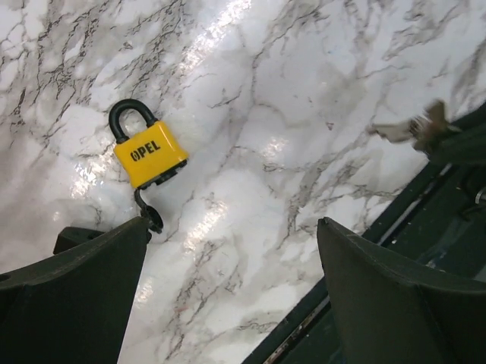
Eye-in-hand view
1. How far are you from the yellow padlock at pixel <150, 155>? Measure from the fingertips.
~10 centimeters.
